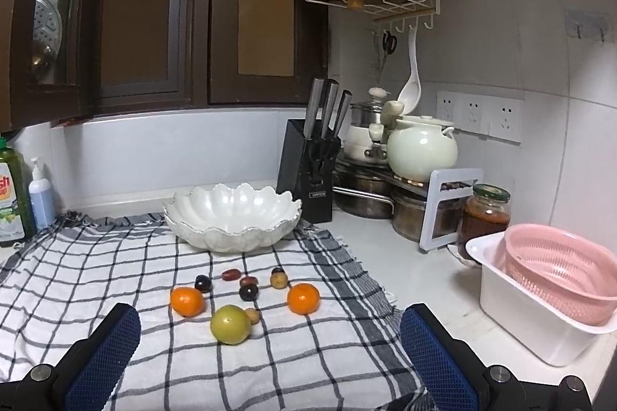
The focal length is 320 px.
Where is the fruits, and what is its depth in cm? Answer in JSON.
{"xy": [231, 323], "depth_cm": 35.0}
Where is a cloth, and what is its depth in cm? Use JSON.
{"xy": [143, 268], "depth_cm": 52.3}
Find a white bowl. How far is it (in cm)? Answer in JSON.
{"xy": [232, 211], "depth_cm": 74.8}
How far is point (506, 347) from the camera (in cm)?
31.5
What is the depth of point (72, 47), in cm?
54.6
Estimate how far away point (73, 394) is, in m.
0.06
